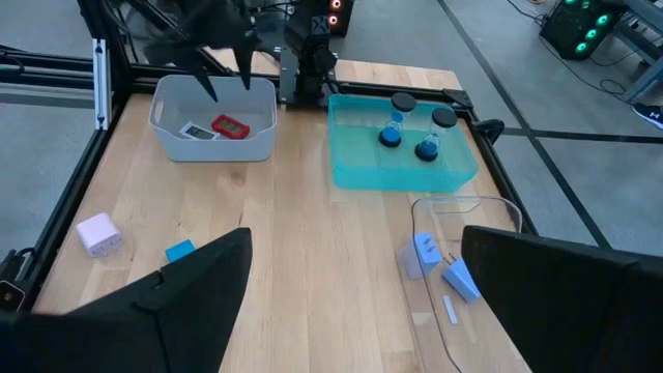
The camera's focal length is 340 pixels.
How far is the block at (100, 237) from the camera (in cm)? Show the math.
Actual size ≈ 5.4 cm
Edges: (90, 218), (109, 253)
Size in the image = √((109 - 90)² + (253 - 218)²) = 40 px
Distance = focal length × actual size / size in the image = 340 × 5.4 / 40 = 45.9 cm
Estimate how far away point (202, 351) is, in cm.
7.4
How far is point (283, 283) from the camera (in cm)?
46.9
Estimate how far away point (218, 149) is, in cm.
55.5
